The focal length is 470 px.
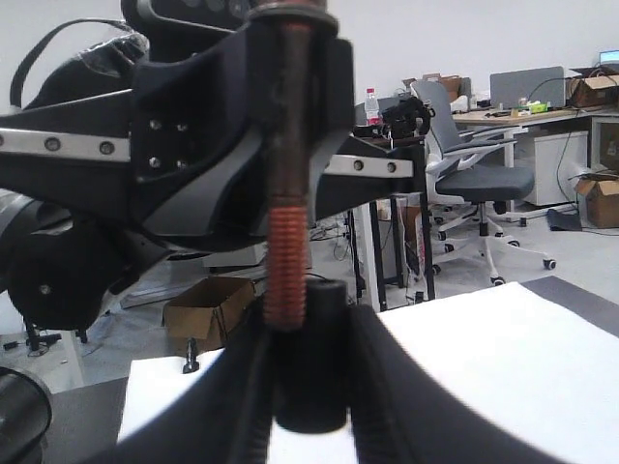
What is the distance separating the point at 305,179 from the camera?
0.320 ft

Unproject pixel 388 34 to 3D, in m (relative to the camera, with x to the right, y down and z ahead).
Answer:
(0.613, -1.391, 3.762)

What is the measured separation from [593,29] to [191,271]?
11.856ft

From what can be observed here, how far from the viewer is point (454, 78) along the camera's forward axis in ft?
12.503

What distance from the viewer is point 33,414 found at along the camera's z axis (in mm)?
344

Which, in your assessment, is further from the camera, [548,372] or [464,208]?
[464,208]

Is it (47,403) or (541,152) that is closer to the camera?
(47,403)

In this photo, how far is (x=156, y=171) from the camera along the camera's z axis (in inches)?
5.72

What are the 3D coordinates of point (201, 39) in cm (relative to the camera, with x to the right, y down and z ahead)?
(-4.5, -7.0, 19.6)

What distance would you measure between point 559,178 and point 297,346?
11.700ft

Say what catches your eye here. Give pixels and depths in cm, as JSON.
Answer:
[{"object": "copper-coloured bolt", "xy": [288, 208], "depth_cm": 9.6}, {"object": "sleeve", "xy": [309, 360], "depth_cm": 10.4}]

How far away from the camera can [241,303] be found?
2.048 meters

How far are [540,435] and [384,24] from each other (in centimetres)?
371.9

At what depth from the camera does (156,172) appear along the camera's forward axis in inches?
5.72

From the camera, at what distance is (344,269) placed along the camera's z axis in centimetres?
275.5

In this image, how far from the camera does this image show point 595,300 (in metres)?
0.674

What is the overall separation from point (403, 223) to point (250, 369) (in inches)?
95.07

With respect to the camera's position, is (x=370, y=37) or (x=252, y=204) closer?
(x=252, y=204)
